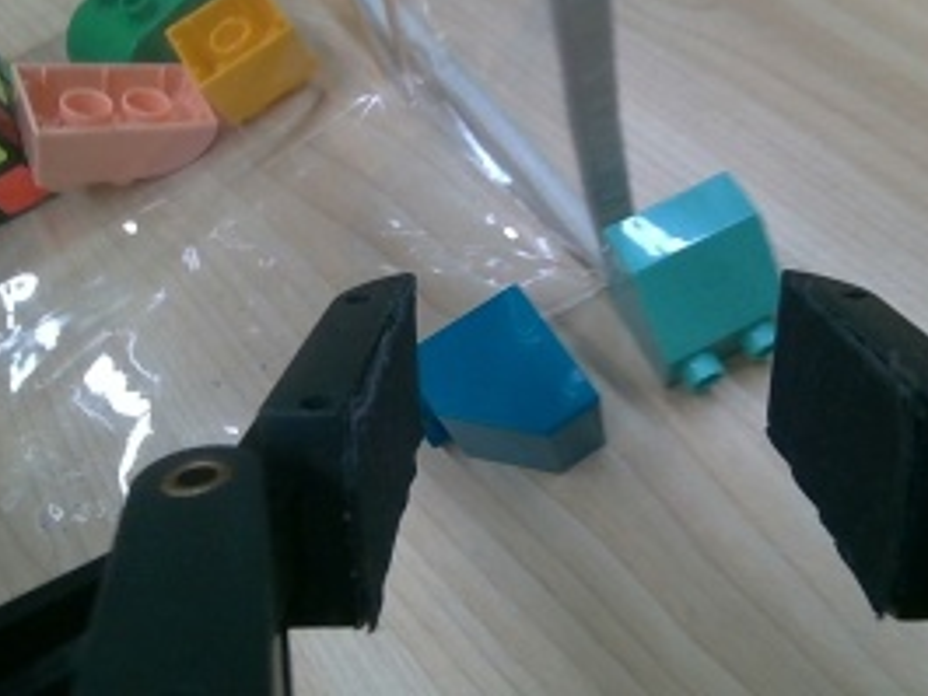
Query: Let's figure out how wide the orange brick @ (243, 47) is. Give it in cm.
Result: 3 cm
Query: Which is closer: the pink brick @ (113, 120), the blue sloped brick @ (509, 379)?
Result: the blue sloped brick
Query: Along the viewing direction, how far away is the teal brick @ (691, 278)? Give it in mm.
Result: 162 mm
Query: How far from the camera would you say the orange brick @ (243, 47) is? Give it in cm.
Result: 22 cm
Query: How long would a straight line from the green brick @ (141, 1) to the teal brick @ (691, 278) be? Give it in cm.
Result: 19 cm
